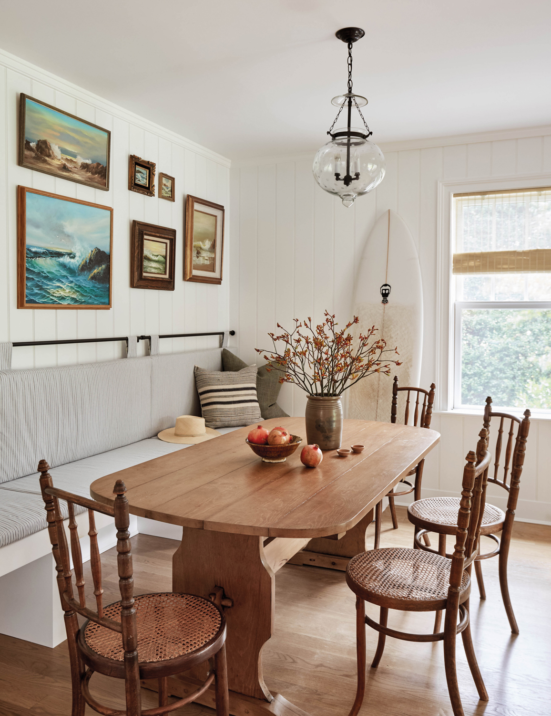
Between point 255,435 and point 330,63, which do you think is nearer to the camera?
point 255,435

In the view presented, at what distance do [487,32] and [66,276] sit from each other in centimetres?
231

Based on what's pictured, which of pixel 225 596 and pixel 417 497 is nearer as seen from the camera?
pixel 225 596

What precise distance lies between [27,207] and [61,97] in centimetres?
66

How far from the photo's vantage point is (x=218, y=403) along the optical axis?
380 cm

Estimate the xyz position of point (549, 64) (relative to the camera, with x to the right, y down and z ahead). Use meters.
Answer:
(1.33, -1.42, 2.72)

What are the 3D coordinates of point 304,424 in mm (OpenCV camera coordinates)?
(147, 331, 2820)

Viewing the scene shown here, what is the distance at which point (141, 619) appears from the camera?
4.89 feet

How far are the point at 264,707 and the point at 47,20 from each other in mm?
2719

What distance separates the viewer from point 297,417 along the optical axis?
299 centimetres

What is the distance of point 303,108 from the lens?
3328mm

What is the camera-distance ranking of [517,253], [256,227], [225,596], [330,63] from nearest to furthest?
[225,596] → [330,63] → [517,253] → [256,227]

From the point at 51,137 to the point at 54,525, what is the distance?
221 centimetres

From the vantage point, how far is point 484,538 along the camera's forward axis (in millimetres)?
3400

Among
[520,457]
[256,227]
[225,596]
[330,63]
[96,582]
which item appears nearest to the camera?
[96,582]

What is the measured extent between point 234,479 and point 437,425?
2411 mm

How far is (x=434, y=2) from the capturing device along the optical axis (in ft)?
7.15

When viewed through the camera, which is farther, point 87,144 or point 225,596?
point 87,144

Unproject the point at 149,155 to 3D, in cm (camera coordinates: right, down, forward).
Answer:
(-81, -130, 363)

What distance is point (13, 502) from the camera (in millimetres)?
2248

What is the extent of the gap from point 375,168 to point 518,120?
5.91 feet

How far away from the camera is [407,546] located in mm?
3225

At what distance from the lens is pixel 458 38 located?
2465 mm
